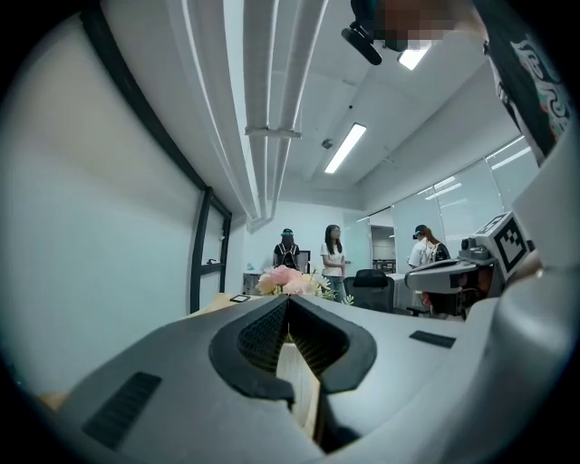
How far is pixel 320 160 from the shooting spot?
10.440 ft

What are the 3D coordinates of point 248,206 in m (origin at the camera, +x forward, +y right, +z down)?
(2.540, -0.775, -0.435)

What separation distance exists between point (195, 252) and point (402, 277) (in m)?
3.256

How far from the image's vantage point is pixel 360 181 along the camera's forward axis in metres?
4.164

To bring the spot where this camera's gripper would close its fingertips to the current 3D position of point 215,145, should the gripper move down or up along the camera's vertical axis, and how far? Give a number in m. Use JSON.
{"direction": "up", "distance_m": 0.635}

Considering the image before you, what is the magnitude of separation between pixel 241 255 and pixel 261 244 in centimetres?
110.0

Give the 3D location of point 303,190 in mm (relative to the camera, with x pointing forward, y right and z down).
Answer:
(3797, 395, -1086)

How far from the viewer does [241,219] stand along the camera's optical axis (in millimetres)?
2281

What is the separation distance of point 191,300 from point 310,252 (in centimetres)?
197.2

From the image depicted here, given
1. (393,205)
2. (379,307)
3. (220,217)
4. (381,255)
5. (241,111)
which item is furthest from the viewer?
(381,255)

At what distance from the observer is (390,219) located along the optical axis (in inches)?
128.90

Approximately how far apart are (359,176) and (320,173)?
1240 mm

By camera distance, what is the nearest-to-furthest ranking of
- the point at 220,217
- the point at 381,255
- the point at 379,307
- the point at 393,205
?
the point at 379,307
the point at 220,217
the point at 393,205
the point at 381,255

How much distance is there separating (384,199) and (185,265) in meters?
4.257

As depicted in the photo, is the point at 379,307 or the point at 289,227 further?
the point at 289,227

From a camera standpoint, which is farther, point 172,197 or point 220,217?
point 220,217

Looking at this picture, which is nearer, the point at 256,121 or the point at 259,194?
the point at 256,121

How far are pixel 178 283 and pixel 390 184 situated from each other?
4.373m

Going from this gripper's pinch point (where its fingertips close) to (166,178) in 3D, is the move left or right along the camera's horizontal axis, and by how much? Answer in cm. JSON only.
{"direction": "left", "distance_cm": 89.0}

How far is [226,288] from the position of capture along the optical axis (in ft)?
6.676

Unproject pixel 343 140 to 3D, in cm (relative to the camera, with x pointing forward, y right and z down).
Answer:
(189.6, 88.0, -141.9)

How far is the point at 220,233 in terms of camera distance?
6.719 feet

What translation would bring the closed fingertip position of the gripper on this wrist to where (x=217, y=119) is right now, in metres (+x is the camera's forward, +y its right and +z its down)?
(0.647, -0.526, -0.843)

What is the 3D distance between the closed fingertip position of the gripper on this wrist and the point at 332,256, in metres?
2.257

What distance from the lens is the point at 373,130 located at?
2.127 meters

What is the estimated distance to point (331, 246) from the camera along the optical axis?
2.249m

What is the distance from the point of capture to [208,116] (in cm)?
62.2
